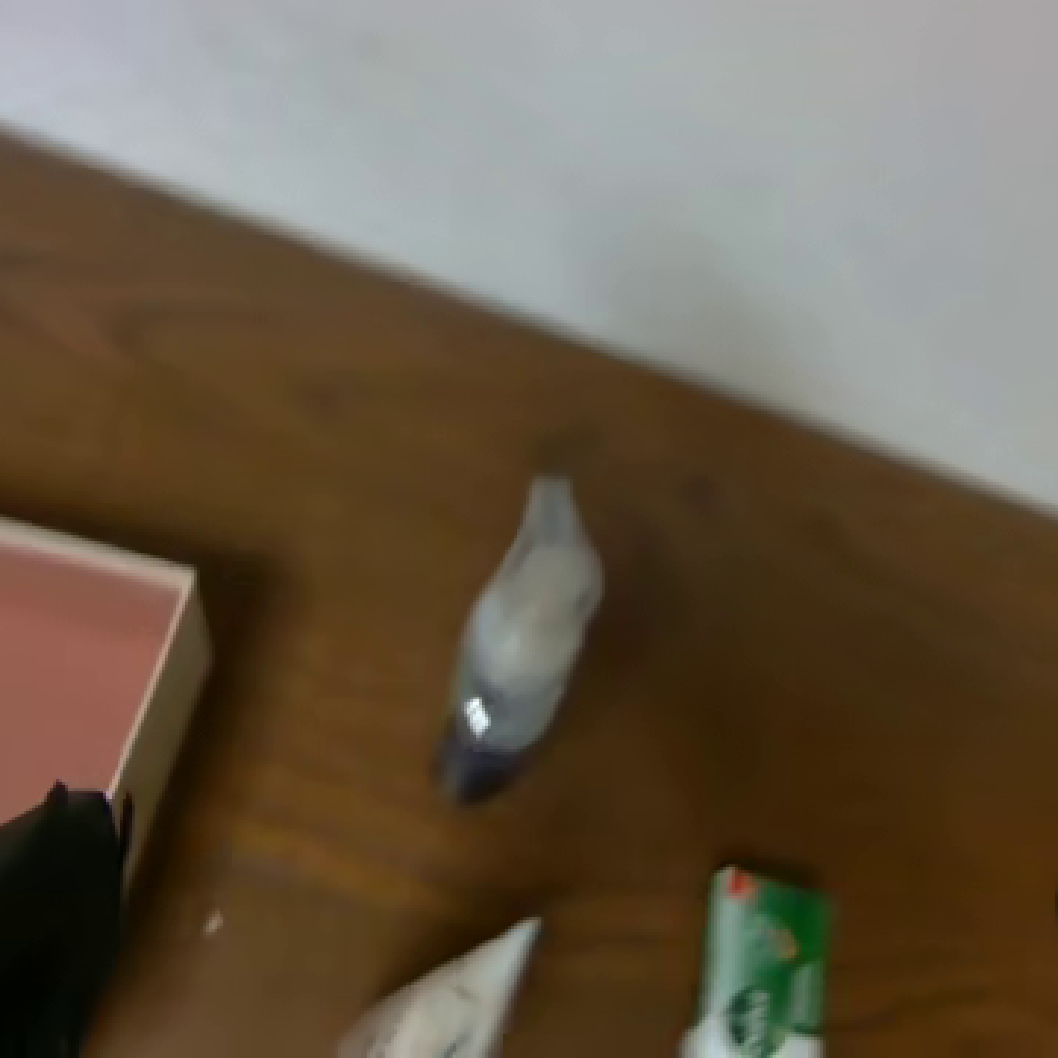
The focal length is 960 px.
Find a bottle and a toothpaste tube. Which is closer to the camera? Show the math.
Bottle: pixel (533, 606), depth ≈ 32.5 cm
Toothpaste tube: pixel (768, 915), depth ≈ 42.6 cm
Comparison: 32.5 < 42.6
Closer: bottle
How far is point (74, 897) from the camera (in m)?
0.09
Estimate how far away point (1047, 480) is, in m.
0.61
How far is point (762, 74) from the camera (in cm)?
43.1
